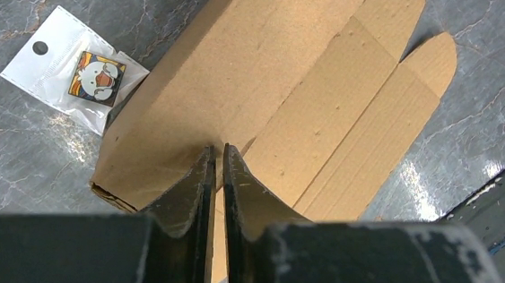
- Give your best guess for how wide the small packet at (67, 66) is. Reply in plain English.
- 0.061 m or so.
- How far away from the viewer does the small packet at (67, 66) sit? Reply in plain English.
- Around 0.206 m.
